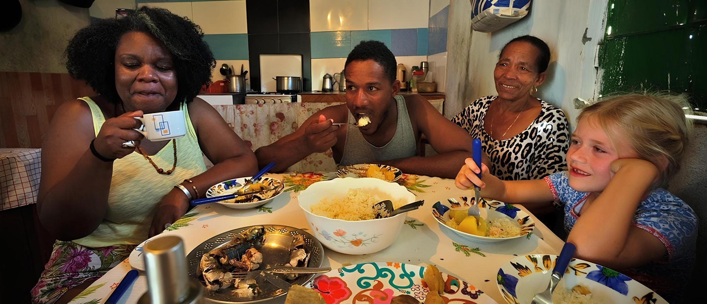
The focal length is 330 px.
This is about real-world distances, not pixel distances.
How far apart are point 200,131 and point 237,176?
32 cm

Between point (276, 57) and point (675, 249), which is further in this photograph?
point (276, 57)

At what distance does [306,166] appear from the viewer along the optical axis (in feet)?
9.08

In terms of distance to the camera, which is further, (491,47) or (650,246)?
(491,47)

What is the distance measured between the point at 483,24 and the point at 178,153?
222 centimetres

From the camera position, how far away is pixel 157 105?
1.30 m

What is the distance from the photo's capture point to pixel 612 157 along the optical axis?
978 mm

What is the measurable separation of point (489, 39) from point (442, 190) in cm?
203

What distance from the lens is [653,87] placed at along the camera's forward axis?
125 centimetres

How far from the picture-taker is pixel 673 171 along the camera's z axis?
1.00m

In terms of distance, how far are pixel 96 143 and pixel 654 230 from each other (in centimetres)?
164

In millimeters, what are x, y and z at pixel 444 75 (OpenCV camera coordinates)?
(1112, -931, 4035)

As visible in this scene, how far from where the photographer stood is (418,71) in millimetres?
4461

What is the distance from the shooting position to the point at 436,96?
3.97m

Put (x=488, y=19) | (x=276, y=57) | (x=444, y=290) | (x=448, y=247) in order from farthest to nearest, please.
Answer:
1. (x=276, y=57)
2. (x=488, y=19)
3. (x=448, y=247)
4. (x=444, y=290)

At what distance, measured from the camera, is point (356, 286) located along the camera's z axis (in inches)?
26.9

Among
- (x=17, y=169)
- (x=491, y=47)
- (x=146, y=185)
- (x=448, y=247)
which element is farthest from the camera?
(x=491, y=47)

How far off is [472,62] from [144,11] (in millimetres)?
2742

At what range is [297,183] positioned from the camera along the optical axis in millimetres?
1420

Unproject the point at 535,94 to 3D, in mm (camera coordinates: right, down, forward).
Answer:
(1229, -389, 2246)

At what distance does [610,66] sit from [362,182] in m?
1.31

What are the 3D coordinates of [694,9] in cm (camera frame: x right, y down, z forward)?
(110, -46, 107)
